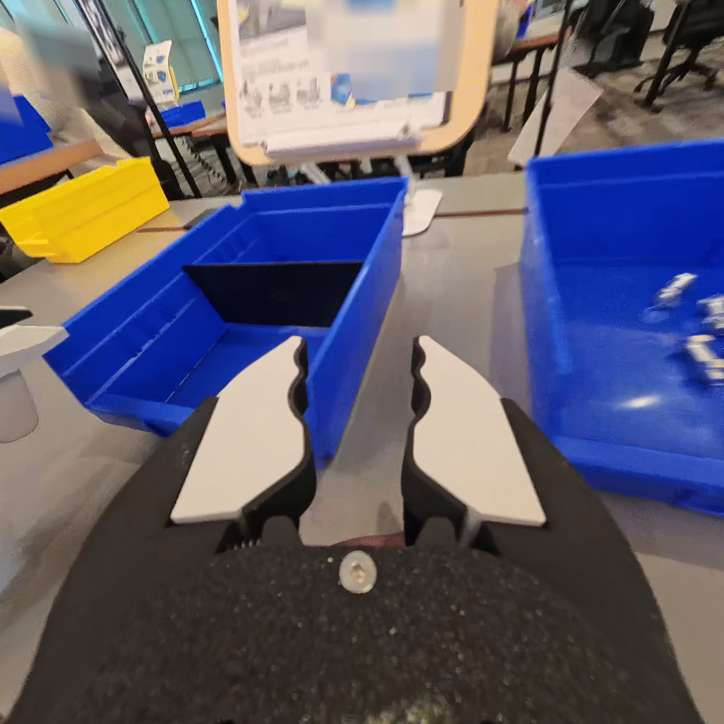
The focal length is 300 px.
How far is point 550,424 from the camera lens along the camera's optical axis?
0.490 feet

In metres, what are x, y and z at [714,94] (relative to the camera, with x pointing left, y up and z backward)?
(-3.377, 2.561, -2.908)

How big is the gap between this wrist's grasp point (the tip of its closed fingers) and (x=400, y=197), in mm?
210

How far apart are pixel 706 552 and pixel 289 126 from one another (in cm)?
54.6

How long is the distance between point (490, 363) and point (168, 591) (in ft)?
0.861

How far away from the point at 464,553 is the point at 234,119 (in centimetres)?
56.0

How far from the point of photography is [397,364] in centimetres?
28.2

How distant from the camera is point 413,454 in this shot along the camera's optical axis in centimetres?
7.4

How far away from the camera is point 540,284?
0.606 feet

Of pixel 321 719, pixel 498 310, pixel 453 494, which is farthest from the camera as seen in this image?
pixel 498 310

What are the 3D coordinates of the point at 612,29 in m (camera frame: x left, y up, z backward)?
(-3.177, 4.210, -3.852)

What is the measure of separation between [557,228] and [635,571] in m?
0.365

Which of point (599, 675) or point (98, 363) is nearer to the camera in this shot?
point (599, 675)

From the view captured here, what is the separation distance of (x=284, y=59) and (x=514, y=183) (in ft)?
1.270

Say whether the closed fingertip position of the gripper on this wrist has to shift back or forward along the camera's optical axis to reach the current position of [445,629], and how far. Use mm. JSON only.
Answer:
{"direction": "back", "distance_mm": 100}

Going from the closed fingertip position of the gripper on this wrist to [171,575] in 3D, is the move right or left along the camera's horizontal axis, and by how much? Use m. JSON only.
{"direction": "left", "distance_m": 0.032}

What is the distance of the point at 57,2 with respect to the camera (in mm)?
3805

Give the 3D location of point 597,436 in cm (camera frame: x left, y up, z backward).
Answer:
(-16.0, -5.0, -20.6)

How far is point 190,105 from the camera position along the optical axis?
239.7 centimetres

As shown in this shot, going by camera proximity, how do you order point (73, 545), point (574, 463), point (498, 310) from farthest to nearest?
point (498, 310)
point (73, 545)
point (574, 463)

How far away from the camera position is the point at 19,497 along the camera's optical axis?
249 mm

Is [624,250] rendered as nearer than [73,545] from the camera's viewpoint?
No

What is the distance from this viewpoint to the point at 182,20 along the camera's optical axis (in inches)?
196.63

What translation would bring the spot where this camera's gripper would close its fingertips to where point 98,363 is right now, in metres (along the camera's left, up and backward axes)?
(0.210, -0.011, -0.099)

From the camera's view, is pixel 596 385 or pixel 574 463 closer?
pixel 574 463

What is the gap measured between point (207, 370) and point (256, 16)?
0.438 meters

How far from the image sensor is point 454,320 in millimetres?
311
